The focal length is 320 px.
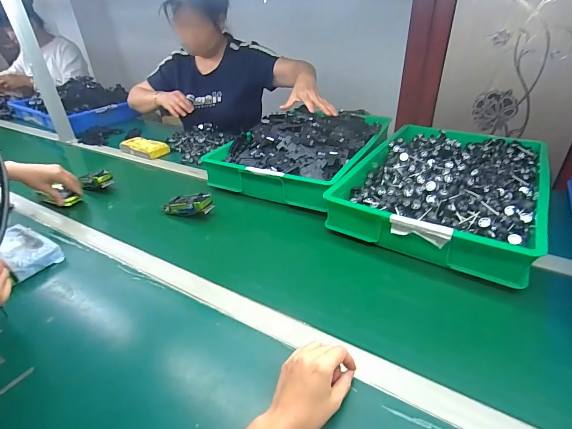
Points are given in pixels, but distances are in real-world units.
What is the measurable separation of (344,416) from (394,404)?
0.204 ft

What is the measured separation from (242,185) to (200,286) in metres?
0.323

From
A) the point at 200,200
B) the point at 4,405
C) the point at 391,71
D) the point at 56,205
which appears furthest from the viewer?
the point at 391,71

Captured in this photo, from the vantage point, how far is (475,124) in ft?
4.956

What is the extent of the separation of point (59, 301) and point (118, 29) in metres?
2.239

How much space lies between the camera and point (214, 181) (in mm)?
844

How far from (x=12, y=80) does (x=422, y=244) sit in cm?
210.6

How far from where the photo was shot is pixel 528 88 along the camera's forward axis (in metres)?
1.374

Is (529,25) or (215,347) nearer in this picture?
(215,347)

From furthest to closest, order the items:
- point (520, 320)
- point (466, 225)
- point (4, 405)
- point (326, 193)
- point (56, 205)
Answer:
point (56, 205)
point (326, 193)
point (466, 225)
point (520, 320)
point (4, 405)

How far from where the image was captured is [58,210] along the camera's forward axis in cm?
82.4

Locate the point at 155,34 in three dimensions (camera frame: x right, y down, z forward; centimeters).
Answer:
(-89.1, -123.1, 221.9)

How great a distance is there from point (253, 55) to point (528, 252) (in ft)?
3.574

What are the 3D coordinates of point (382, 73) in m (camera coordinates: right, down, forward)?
(0.465, -0.679, 1.562)

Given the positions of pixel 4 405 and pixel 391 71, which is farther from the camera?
pixel 391 71

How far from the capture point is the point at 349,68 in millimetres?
1621

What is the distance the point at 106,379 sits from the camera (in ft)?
1.416

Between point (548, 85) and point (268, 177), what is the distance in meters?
1.343

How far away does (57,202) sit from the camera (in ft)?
2.611

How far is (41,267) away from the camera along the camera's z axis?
0.601m

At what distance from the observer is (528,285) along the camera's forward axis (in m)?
0.517

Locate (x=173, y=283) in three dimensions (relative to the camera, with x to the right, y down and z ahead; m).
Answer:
(-0.196, 0.119, 0.566)

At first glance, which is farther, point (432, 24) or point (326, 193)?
point (432, 24)
